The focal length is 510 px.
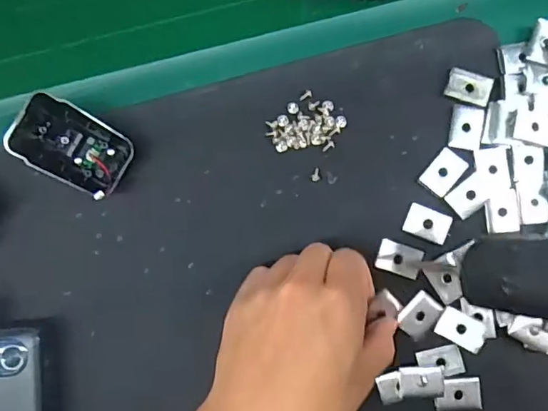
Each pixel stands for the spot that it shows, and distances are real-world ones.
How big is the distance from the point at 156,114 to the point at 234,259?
0.111 m

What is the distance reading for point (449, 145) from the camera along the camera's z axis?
33.6 centimetres

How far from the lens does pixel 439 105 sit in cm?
33.9

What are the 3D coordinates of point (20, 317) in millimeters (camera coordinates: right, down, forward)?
(-168, 74, 337)

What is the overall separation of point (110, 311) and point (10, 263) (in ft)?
0.240

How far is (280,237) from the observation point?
0.341 meters

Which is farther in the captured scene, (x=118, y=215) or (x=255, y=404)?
(x=118, y=215)

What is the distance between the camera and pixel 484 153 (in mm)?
334

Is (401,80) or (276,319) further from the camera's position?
(401,80)

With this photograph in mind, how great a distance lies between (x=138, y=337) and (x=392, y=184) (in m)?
0.200

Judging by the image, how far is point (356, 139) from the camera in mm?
341

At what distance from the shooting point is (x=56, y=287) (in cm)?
34.4

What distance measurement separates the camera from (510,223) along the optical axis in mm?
330

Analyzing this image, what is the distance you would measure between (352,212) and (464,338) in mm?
107

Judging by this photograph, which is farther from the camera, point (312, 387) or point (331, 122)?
point (331, 122)

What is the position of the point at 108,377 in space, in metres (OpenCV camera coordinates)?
(-0.111, 0.116, 0.341)

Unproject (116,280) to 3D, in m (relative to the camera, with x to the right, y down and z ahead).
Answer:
(-0.107, 0.051, 0.346)

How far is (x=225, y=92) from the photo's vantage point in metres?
0.343

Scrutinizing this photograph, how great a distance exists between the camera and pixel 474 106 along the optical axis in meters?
0.337

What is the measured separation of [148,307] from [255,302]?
0.332 ft

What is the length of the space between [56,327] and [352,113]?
0.805 feet
